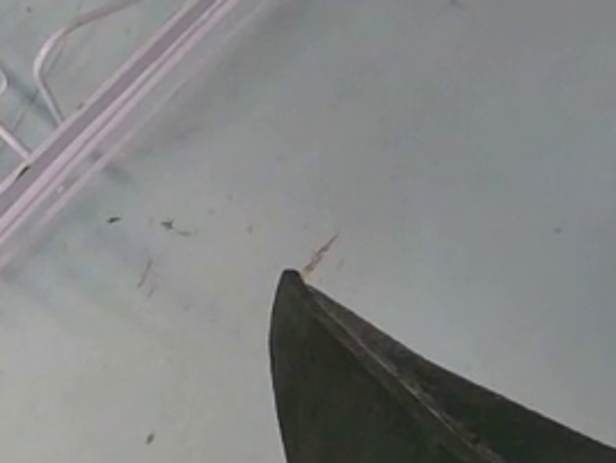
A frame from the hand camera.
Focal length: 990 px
**What's the z-distance of the surface at (289,106) from the camera?
[1] 8.1cm [2] 34.5cm [3] 16.7cm [4] 71.1cm**
[2]

**What's the range from the camera to the surface at (433,60)?
[1] 68.1cm [2] 35.0cm**
[2]

**Work out how far the surface at (60,429) is from the camera's viewpoint.
[1] 31.9cm [2] 16.4cm**
[1]

**dist the surface at (289,106) to the surface at (51,370)?
[1] 12.0cm [2] 24.4cm [3] 17.1cm**
[1]

